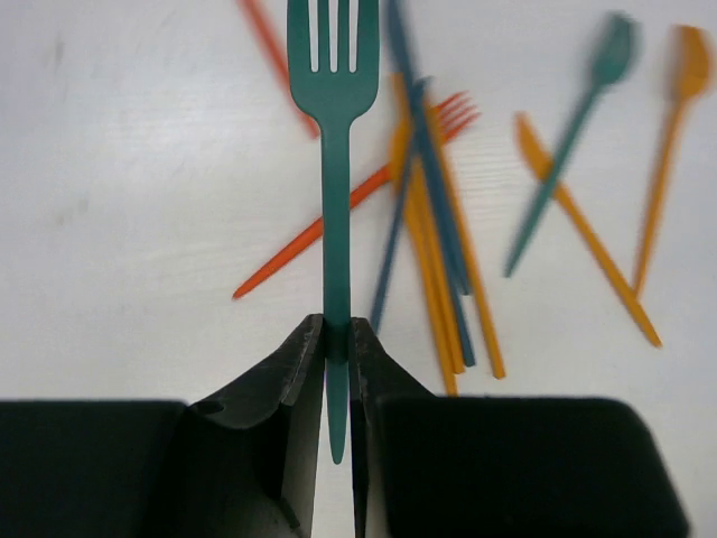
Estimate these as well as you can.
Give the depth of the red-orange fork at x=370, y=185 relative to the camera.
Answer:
25.6 centimeters
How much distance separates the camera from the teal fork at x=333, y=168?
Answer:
12.2 centimeters
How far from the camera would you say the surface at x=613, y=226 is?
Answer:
28.7 centimeters
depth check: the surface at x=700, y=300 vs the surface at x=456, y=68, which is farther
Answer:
The surface at x=700, y=300
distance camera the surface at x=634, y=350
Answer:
30.2 centimeters
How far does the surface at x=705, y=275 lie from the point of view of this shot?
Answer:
30.1 centimeters
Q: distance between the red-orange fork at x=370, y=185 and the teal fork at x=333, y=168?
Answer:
13.7 centimeters
